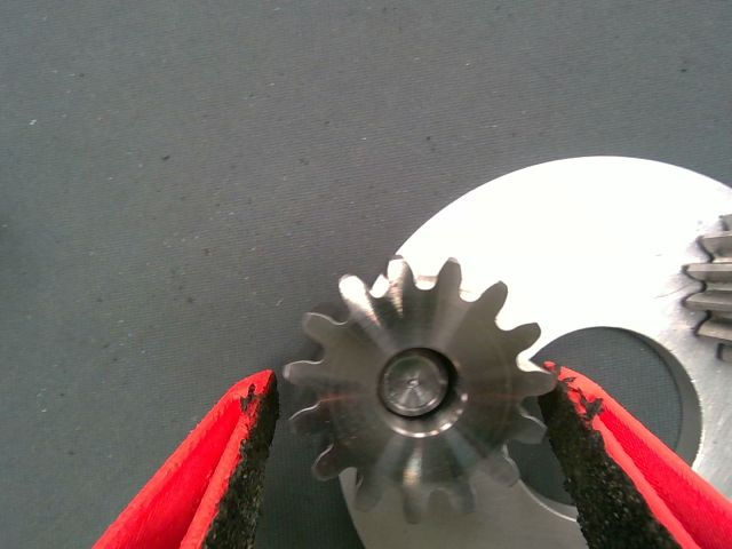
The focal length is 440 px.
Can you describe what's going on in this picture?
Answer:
A gripper with two red fingers with dark, rough inner pads is positioned around a shiny metal gear. Beneath and beside the gear is a round silver plate with a hole in it, and part of another toothed metal piece shows at the right edge. Everything is set against a plain dark grey surface.
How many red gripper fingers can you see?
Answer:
Two.
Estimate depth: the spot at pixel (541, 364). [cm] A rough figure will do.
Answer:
11 centimetres from the camera.
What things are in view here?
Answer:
A metal gear, a round silver plate with a hole, part of another toothed metal piece, two red gripper fingers and a grey surface.
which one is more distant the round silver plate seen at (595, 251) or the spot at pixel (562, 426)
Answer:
Looks like the round silver plate seen at (595, 251).
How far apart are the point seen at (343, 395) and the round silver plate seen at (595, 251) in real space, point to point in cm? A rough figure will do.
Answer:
Approximately 7 centimetres.
